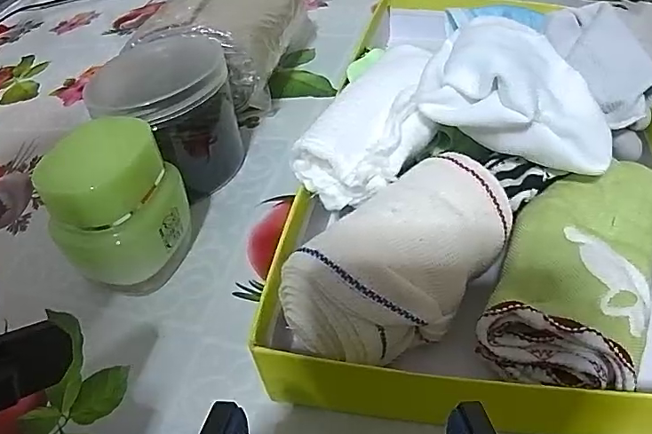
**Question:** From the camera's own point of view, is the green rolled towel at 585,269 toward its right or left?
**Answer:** Right

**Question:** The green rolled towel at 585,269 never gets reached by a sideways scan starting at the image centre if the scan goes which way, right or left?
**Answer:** Left

